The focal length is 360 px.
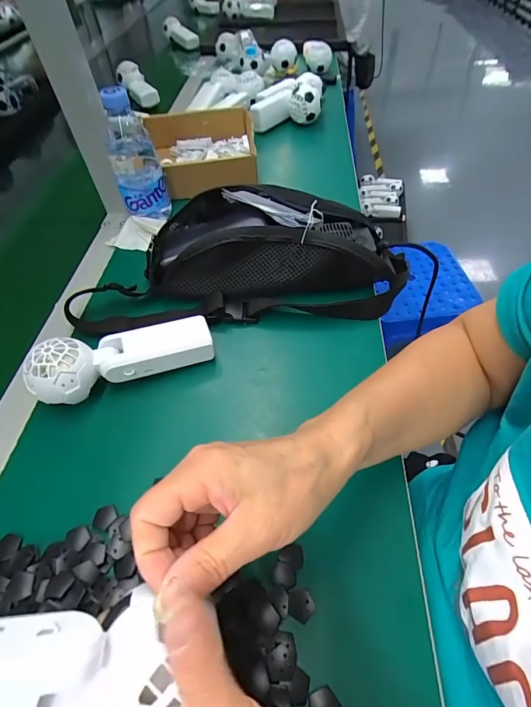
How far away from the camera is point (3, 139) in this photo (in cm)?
94.4

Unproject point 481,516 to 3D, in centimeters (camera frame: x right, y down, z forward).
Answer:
(13.0, 9.8, 21.8)

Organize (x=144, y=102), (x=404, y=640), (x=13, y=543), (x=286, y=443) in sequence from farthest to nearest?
(x=144, y=102)
(x=13, y=543)
(x=404, y=640)
(x=286, y=443)

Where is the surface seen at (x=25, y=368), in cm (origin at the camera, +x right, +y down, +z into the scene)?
(-21.4, 1.4, 32.4)

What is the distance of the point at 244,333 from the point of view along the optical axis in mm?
405

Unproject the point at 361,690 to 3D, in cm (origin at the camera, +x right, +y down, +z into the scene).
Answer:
(5.9, 20.6, 22.0)

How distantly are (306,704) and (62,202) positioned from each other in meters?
0.68

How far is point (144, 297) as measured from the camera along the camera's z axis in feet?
1.43

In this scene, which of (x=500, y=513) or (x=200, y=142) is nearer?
(x=500, y=513)

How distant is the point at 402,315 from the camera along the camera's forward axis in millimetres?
818

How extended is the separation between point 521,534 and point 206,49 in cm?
131.9

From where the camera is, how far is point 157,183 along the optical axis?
0.51 meters

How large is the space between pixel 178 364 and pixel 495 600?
0.974ft

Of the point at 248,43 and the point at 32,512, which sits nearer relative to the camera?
the point at 32,512

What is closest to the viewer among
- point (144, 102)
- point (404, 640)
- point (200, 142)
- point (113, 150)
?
point (404, 640)

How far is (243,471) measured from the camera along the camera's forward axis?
17.9 cm

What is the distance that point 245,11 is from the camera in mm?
1332

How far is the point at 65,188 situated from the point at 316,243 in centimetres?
47.6

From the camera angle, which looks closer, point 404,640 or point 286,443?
point 286,443

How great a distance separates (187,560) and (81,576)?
0.14m

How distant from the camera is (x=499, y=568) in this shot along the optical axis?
0.648ft

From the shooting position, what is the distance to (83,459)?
1.039 feet

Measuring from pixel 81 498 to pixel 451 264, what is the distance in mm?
937
